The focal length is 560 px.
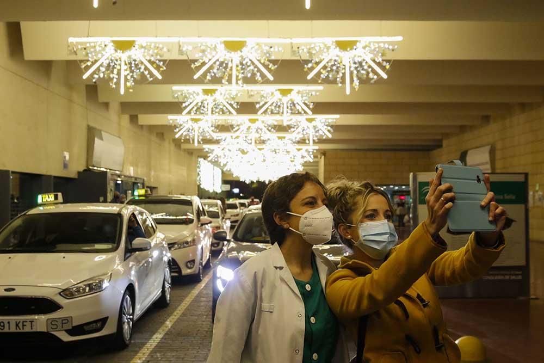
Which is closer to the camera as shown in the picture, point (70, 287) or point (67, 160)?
point (70, 287)

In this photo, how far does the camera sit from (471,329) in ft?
25.7

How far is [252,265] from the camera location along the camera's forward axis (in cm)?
248

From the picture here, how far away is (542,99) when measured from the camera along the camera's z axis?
922 inches

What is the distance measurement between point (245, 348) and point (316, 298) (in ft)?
1.24

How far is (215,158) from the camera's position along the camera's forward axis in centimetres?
4197

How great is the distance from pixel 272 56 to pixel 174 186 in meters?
30.4

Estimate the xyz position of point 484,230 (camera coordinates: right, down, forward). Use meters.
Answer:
(0.78, 0.18, 2.08)

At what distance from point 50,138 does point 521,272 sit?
14.9 metres

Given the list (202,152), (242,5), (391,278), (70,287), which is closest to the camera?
(391,278)

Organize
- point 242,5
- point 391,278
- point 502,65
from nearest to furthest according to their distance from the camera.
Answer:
point 391,278
point 242,5
point 502,65

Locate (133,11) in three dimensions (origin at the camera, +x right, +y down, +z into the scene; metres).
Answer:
(-2.94, -3.60, 11.98)

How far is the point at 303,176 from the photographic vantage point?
2746mm

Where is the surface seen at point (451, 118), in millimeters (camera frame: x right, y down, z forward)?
(9694, -3413, 30547)

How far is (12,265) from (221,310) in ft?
15.7

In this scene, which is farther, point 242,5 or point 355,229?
point 242,5

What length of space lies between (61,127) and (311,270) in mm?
18761

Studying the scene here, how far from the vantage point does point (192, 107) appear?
19250 mm

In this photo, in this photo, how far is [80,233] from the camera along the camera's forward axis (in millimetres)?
7438

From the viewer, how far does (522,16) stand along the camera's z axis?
38.7 feet

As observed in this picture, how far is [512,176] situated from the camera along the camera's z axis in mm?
9867

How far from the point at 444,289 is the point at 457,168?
8518 millimetres
